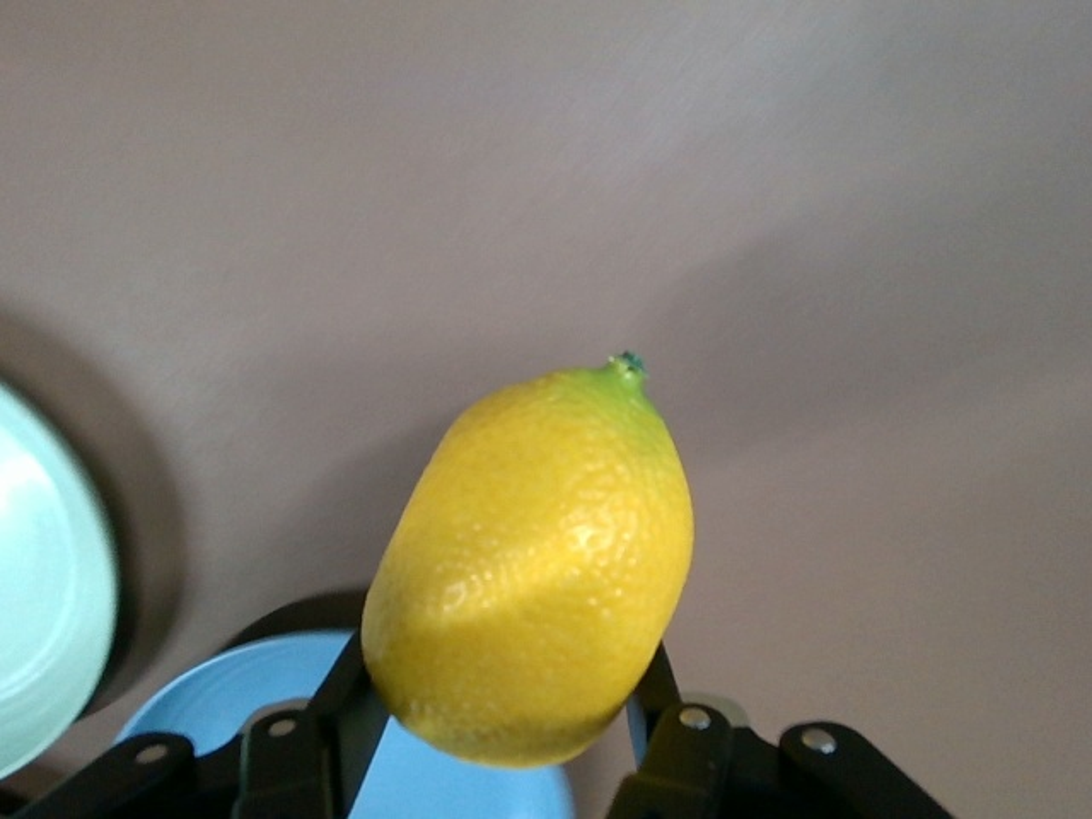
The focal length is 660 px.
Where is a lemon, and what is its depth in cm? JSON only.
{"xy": [524, 592], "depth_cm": 11.5}
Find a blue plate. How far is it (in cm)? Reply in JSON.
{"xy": [415, 784], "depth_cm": 30.2}
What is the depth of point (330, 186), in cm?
24.6
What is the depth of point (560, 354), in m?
0.27
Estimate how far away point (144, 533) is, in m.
0.27
